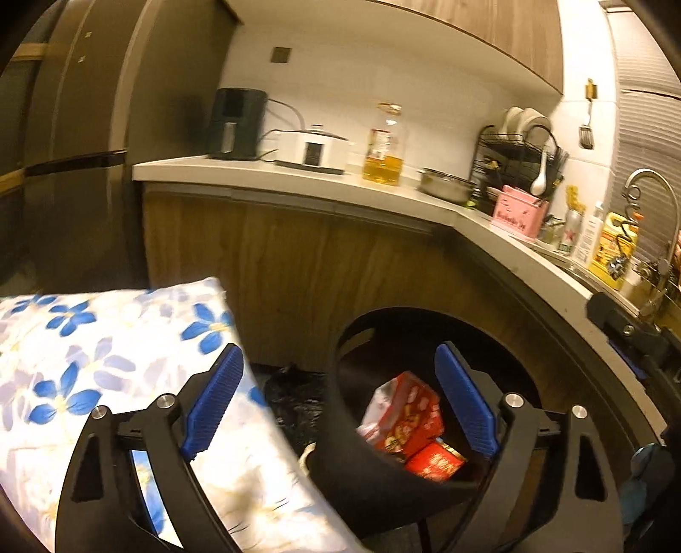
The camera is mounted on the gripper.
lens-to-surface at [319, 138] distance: 80.2 cm.
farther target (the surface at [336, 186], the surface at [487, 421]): The surface at [336, 186].
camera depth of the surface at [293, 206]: 68.1 cm.
